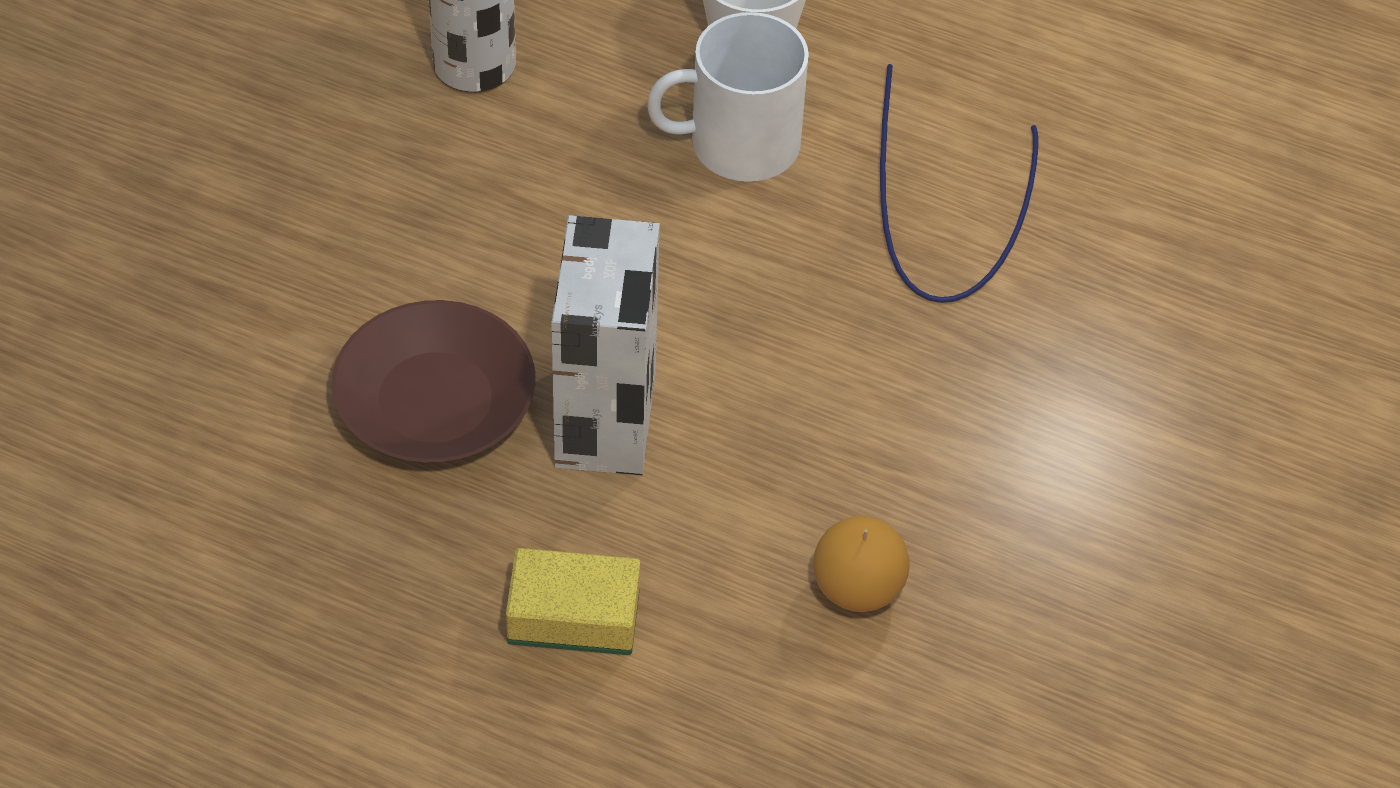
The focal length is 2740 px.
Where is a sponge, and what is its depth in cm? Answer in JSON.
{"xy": [573, 601], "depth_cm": 184.2}
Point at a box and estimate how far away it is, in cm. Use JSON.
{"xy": [605, 344], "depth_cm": 183.4}
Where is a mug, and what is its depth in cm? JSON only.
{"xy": [736, 117], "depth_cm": 206.7}
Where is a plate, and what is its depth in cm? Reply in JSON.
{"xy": [433, 381], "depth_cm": 199.3}
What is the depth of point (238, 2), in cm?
222.2
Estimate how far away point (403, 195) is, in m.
2.104
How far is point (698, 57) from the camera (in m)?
2.065
